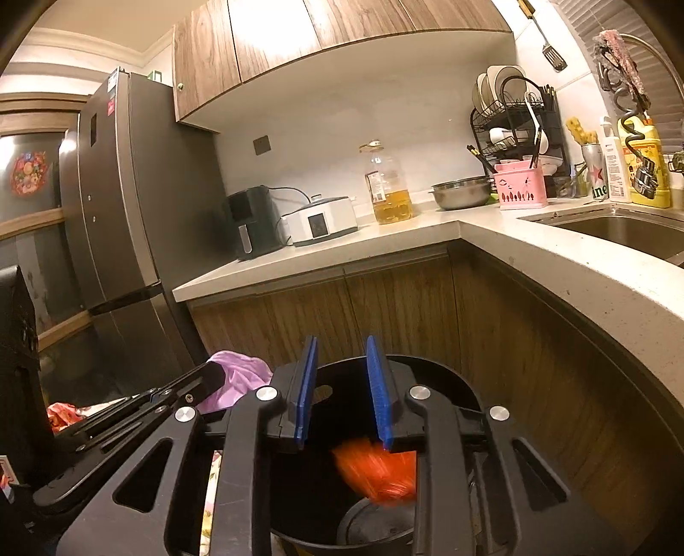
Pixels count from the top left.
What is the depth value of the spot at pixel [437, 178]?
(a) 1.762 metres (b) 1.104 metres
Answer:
(b) 1.104 metres
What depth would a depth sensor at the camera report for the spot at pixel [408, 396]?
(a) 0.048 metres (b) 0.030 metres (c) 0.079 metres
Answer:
(c) 0.079 metres
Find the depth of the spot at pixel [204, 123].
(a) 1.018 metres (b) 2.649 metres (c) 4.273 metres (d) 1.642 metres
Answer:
(a) 1.018 metres
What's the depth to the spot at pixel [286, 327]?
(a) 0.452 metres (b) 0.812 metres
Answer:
(b) 0.812 metres
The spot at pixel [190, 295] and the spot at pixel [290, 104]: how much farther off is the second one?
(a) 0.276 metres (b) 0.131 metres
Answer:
(a) 0.276 metres
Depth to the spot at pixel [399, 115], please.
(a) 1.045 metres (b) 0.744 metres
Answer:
(a) 1.045 metres
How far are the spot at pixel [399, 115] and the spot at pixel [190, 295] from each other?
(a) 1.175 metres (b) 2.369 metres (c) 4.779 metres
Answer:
(a) 1.175 metres
